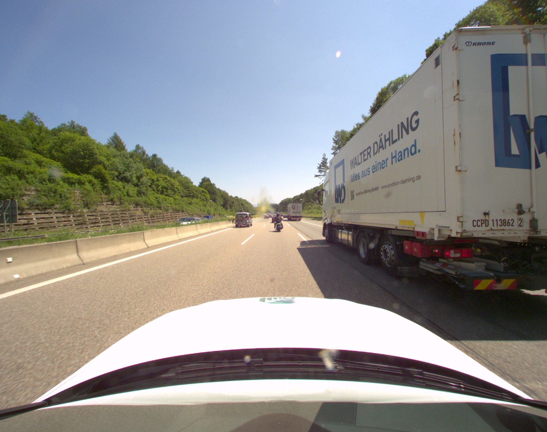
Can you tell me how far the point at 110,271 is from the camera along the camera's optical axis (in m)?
6.14

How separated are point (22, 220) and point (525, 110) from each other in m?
39.5

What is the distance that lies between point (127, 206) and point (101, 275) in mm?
45857

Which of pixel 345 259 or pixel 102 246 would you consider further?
pixel 102 246

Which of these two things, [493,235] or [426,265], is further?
[426,265]

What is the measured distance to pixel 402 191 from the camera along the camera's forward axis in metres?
4.40

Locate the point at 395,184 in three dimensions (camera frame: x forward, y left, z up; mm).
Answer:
(4694, -2585, 669)

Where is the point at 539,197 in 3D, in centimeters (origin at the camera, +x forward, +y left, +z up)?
(251, -302, 21)

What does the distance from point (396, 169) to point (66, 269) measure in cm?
904

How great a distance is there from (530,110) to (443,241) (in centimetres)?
199

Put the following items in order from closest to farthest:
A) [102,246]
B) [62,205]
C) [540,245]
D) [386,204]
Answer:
[540,245]
[386,204]
[102,246]
[62,205]

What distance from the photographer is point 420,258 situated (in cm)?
415

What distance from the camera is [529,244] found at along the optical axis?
2.99 m

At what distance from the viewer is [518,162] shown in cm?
249

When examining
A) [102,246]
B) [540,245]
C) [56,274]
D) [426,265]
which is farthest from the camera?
[102,246]

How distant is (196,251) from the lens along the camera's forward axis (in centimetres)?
929

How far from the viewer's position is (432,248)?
366 cm

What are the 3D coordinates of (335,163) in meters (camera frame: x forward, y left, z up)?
(9.22, -2.59, 2.18)

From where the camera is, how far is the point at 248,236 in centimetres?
1542

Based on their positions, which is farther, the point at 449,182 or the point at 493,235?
the point at 449,182

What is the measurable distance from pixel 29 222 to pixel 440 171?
3892 centimetres

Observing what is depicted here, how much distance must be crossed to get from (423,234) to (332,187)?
20.8 feet

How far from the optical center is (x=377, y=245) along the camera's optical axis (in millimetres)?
5715
